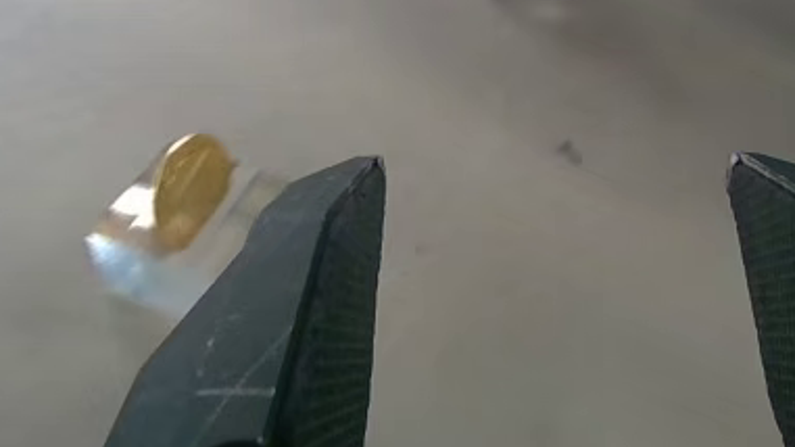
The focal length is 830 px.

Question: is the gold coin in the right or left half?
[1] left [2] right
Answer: [1]

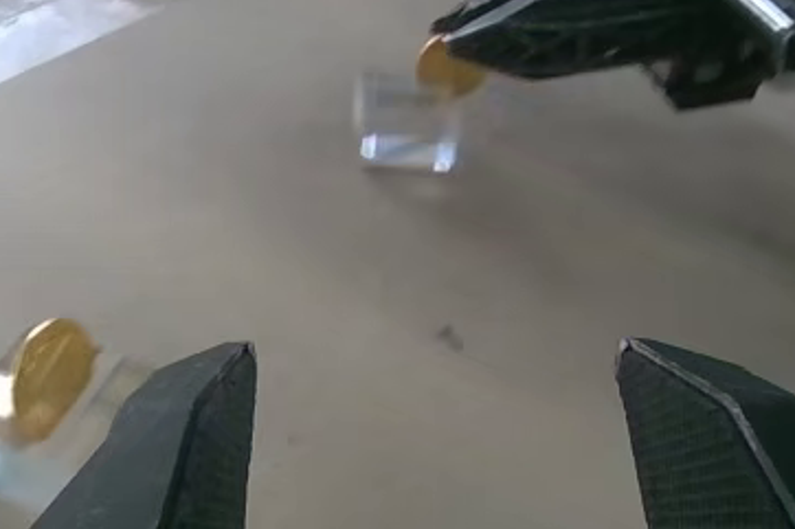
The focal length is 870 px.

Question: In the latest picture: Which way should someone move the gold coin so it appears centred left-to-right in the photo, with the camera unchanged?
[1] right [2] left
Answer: [1]

